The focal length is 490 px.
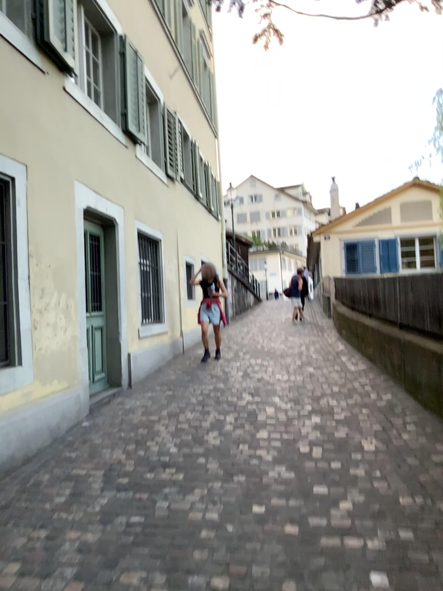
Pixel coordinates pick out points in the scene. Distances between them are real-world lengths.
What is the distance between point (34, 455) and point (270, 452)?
1.82 metres

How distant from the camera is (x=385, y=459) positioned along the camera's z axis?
3.56 meters

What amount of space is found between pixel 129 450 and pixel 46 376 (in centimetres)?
93

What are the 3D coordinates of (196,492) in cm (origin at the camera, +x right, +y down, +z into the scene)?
(-15, 128, 310)

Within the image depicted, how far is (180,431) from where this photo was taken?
14.4 feet

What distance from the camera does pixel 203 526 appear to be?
8.85 feet

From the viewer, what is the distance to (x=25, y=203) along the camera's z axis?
12.6ft

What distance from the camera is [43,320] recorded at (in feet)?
13.5

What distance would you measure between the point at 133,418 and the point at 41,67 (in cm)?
329

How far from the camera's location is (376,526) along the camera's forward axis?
2582mm

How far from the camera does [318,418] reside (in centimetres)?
483

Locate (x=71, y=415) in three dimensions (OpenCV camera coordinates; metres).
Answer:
(-1.38, 1.17, 4.53)

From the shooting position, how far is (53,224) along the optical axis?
431 centimetres

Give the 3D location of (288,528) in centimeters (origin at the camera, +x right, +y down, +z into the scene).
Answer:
(37, 130, 266)

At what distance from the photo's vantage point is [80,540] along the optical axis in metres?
2.57

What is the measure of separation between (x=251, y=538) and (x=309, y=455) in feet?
4.49

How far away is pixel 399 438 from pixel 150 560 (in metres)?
2.41
